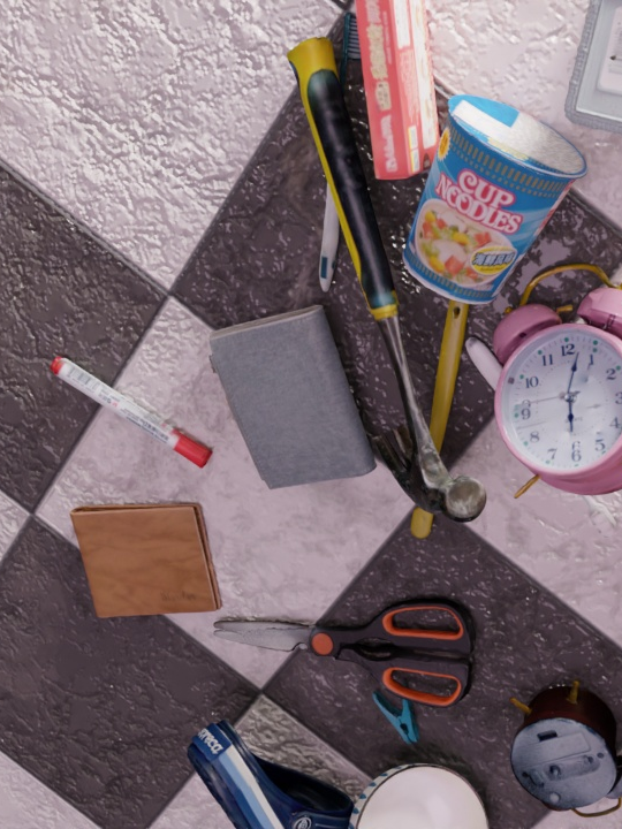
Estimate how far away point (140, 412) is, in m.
0.835
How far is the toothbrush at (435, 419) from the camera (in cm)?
78.5
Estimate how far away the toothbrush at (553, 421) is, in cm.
76.9
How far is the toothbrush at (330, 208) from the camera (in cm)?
73.5
